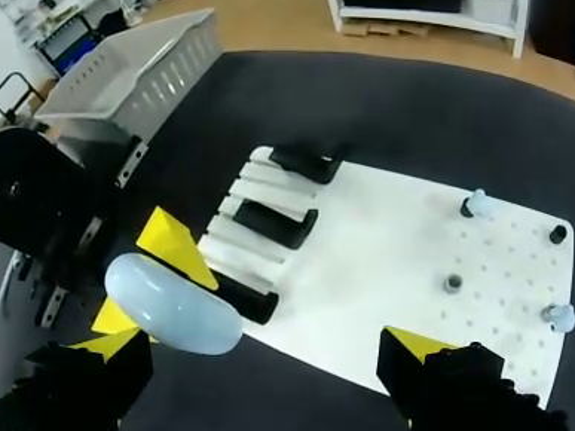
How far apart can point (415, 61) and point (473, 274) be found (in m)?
0.260

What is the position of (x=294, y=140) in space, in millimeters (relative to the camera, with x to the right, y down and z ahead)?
(7, -73, 299)

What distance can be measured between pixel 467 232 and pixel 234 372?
7.70 inches

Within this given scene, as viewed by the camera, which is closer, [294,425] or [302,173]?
[294,425]

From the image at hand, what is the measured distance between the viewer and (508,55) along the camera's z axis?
127.6cm

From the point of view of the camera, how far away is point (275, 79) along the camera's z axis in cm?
36.5

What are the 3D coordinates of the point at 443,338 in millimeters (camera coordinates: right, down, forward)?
(100, 77, 172)

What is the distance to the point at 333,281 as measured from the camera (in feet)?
0.700

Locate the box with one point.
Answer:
[135, 70]

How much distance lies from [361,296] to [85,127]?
17.53 inches

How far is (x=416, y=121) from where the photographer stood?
0.891ft

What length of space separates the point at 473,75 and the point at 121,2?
468.8cm

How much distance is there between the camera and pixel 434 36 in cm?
149.6

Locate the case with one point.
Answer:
[174,306]

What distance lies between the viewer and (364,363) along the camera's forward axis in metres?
0.180

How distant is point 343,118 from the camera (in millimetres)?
298

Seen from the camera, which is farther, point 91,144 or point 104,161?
point 91,144

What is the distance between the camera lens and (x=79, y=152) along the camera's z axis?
43.7 cm

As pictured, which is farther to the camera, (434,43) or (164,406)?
(434,43)
